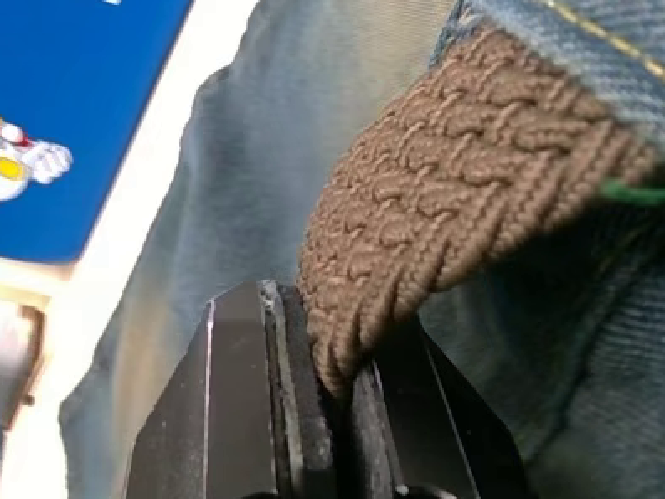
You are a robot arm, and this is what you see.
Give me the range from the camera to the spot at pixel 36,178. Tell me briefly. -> Measured from the camera, the spot at pixel 36,178 is 0.611 m away.
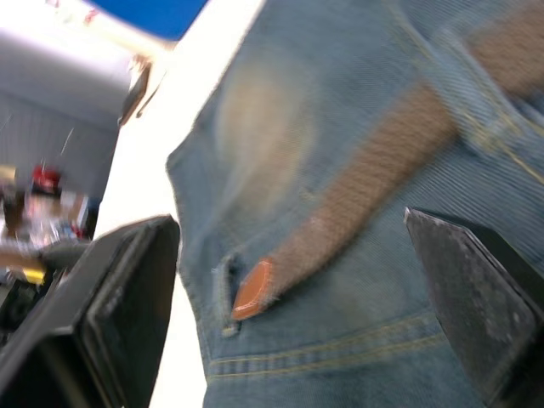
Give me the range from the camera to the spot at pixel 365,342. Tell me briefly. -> Measured from the camera, the spot at pixel 365,342 is 0.149 m away.
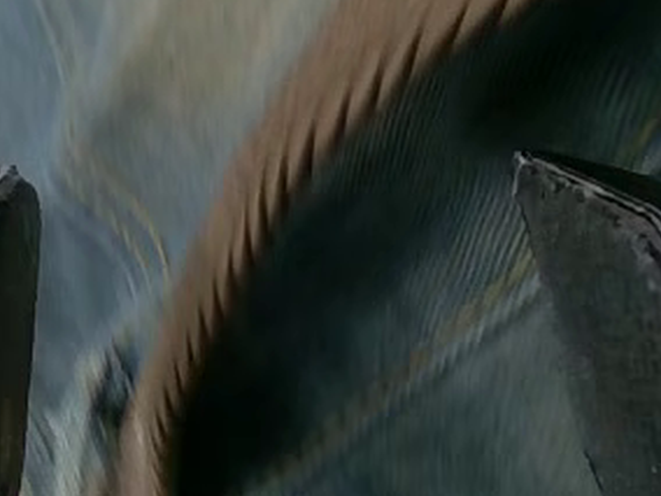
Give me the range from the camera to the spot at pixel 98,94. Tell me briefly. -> Measured from the camera, the spot at pixel 98,94 is 0.230 m away.
